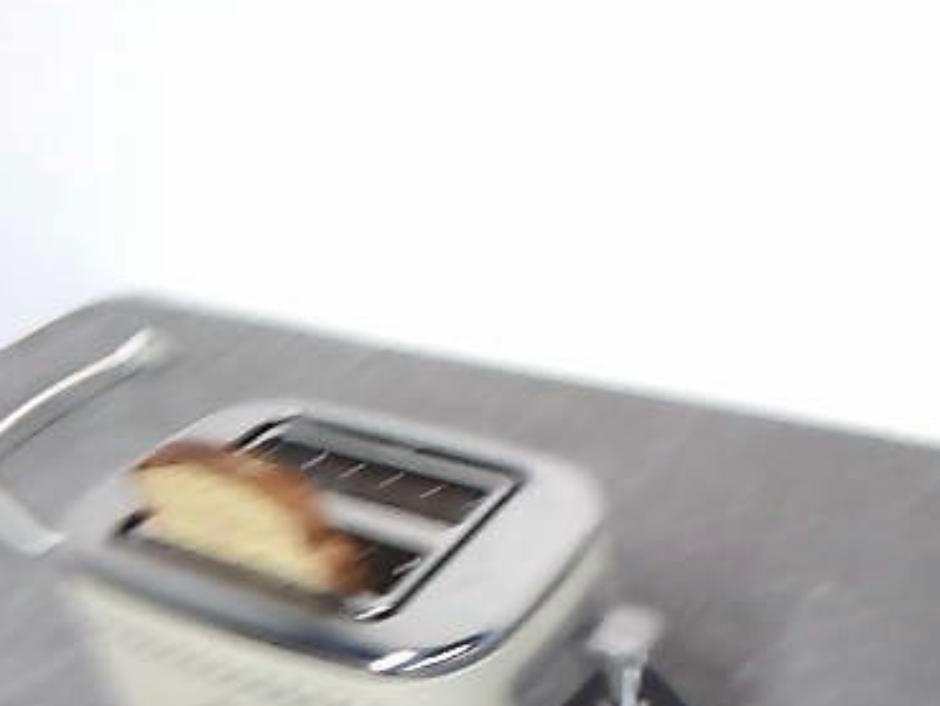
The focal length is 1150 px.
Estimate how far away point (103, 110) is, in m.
1.058
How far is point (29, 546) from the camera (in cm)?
83.3
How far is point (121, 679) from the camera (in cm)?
55.2
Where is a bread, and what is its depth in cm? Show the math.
Pixel: (233, 505)
Edge pixels: (133, 473), (360, 550)
Size in the image = √((360 − 133)² + (550 − 473)²) = 240 px
Actual size ≈ 10.8 cm
Depth = focal length × actual size ÷ size in the image = 1150 × 10.8 ÷ 240 = 51.8 cm
